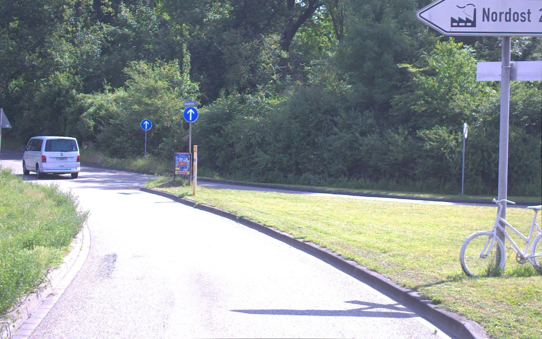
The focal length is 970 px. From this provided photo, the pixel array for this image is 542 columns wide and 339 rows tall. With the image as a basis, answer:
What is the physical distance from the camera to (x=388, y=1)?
4783 cm

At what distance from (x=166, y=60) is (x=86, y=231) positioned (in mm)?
51084

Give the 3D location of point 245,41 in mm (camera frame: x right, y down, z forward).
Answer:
(-1566, -8116, 63415)

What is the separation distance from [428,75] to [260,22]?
2652 cm

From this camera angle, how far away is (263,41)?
68.9 m

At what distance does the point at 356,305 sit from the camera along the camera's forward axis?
11354 millimetres

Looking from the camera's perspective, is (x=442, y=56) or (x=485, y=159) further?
(x=442, y=56)

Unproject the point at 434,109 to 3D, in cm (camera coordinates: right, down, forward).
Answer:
(735, -250, 4307)

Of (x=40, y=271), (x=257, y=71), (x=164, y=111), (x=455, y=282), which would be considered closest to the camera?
(x=40, y=271)

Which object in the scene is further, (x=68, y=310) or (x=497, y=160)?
(x=497, y=160)

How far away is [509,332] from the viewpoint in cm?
867

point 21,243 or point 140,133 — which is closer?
point 21,243

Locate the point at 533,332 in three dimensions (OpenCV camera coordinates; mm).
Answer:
(2388, 1492, 8744)

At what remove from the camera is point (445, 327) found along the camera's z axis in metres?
9.64

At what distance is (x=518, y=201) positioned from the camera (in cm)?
3841

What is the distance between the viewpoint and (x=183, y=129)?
54.8 m

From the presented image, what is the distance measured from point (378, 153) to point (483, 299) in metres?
32.7

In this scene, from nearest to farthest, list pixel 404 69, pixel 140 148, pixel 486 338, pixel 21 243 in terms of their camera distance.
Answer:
pixel 486 338 → pixel 21 243 → pixel 404 69 → pixel 140 148

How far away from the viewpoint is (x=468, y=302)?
10.5 metres

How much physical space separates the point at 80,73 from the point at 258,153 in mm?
23597

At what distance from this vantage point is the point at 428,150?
4243 cm

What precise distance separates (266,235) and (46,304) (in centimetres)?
1166

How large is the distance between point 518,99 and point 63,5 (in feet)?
125
